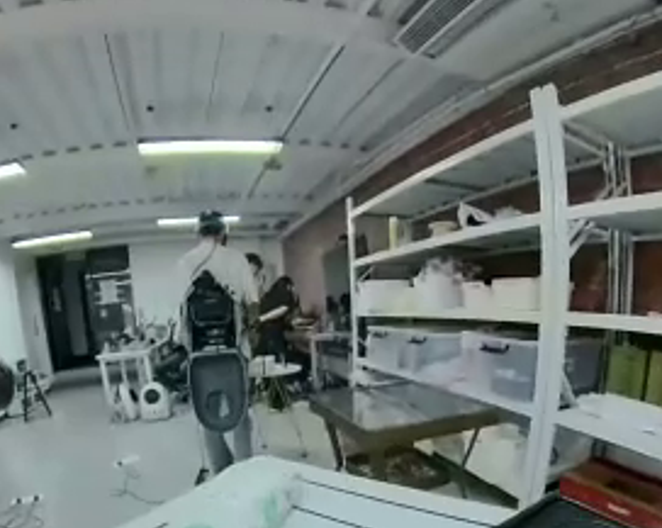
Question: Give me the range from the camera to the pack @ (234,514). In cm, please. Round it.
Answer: I'd say 33 centimeters.

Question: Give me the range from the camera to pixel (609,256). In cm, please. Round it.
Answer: I'd say 182 centimeters.

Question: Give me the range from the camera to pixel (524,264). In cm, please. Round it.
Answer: I'd say 242 centimeters.

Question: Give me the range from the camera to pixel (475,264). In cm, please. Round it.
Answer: I'd say 277 centimeters.

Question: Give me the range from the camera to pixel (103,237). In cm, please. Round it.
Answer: I'd say 554 centimeters.

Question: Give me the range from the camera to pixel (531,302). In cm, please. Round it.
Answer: I'd say 166 centimeters.

